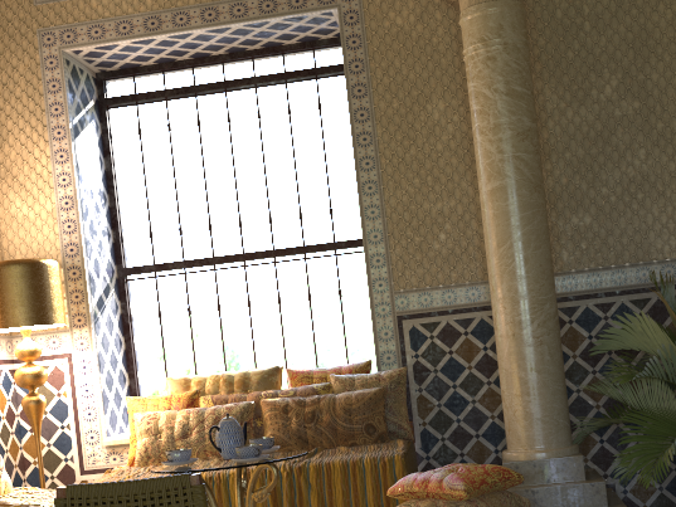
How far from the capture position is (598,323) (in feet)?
34.4

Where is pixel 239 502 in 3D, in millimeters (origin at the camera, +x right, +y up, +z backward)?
(-691, -1750, -7715)

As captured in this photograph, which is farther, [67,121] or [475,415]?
[67,121]

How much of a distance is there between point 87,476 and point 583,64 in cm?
628

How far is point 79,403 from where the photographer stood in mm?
11111

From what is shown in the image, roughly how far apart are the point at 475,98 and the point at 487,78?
0.70ft

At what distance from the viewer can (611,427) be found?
10.4 m

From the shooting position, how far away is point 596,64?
35.0 ft

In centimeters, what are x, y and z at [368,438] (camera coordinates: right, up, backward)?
(27, -166, -991)

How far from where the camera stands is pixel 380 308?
35.3 ft

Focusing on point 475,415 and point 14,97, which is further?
point 14,97

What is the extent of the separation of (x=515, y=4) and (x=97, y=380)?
537 centimetres

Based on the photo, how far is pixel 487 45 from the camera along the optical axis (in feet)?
32.5

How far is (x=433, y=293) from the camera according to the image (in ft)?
35.1

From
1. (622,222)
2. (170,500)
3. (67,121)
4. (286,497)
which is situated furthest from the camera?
(67,121)

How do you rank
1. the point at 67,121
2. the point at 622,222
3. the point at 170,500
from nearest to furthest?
1. the point at 170,500
2. the point at 622,222
3. the point at 67,121

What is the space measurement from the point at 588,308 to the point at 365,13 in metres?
3.56

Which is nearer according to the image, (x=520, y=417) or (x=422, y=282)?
(x=520, y=417)

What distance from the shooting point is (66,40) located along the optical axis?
11.4m

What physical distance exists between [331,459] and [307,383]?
125 cm

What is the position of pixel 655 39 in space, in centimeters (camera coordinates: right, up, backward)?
(296, 198, -1061)

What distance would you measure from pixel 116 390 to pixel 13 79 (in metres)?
3.32

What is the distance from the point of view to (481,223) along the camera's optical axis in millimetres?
10698
